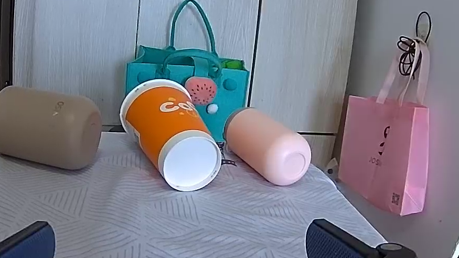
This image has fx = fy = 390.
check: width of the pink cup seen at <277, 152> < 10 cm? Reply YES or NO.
YES.
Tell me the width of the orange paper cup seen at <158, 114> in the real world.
About 6.6 cm across.
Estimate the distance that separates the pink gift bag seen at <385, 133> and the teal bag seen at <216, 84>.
Around 45.8 cm.
